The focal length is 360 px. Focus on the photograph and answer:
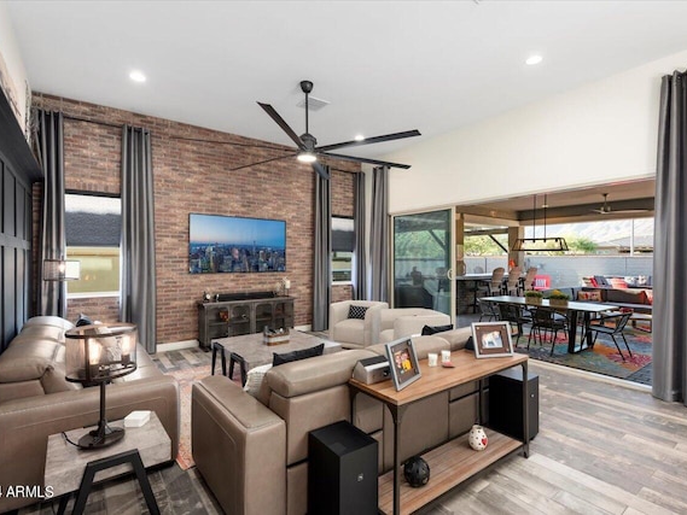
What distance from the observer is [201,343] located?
543 cm

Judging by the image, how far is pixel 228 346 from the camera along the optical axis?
3825 mm

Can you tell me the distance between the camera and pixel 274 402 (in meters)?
1.96

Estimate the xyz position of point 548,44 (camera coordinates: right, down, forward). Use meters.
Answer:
(1.90, -1.97, 3.31)

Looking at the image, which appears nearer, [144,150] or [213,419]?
[213,419]

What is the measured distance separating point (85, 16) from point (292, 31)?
1.68m

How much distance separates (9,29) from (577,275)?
11.8 meters

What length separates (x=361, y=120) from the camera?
5229 millimetres

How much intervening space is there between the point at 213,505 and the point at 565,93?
5248 millimetres

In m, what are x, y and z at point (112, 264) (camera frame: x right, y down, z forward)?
(-3.12, 0.10, 5.05)

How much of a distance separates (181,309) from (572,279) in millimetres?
9984

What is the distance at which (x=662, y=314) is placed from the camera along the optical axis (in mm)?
3533

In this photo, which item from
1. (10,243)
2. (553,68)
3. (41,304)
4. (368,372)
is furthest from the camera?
(41,304)

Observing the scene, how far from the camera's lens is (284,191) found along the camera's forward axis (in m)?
6.47

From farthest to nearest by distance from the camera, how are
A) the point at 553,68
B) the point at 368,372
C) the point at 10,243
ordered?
the point at 553,68 > the point at 10,243 > the point at 368,372

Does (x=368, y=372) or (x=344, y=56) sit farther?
(x=344, y=56)

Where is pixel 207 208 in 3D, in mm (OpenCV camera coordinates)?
(-2107, -766, 5721)

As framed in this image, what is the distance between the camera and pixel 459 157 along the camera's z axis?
559 centimetres

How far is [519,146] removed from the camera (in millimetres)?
4754

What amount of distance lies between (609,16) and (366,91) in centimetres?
236

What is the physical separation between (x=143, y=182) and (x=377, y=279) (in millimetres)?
4208

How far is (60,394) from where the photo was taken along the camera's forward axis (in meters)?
2.20

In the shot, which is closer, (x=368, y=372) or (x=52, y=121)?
(x=368, y=372)
